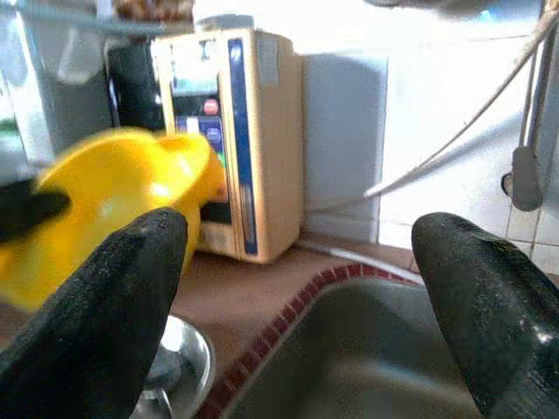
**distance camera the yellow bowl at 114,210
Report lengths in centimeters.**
Roughly 24.0 centimeters from the viewpoint.

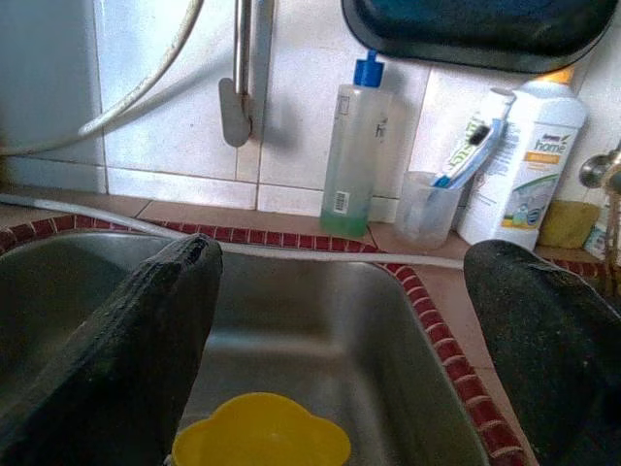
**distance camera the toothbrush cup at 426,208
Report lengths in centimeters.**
Roughly 45.6 centimeters from the viewpoint.

